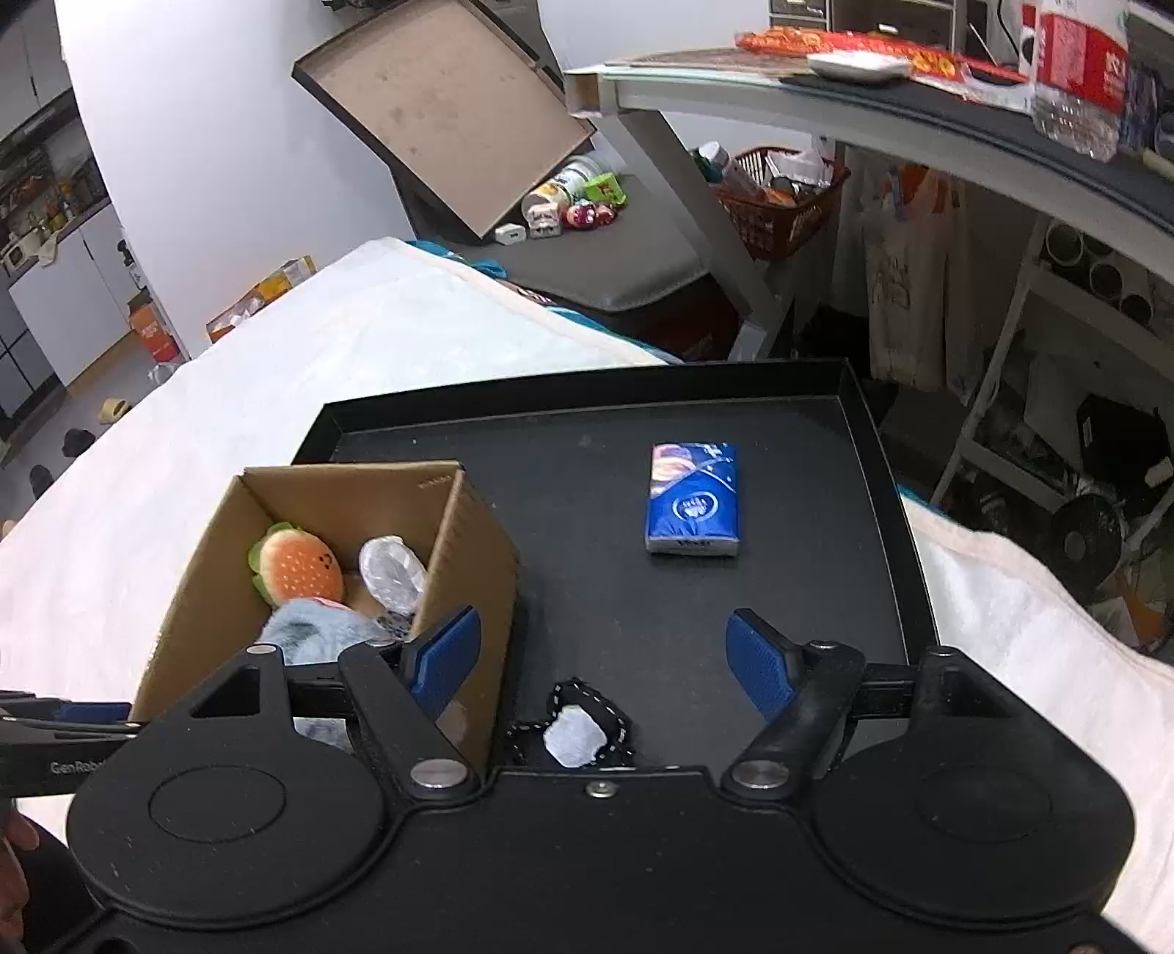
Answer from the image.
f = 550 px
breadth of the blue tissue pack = 4.9 centimeters.
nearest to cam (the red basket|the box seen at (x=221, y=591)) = The box.
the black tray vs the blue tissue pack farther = The black tray.
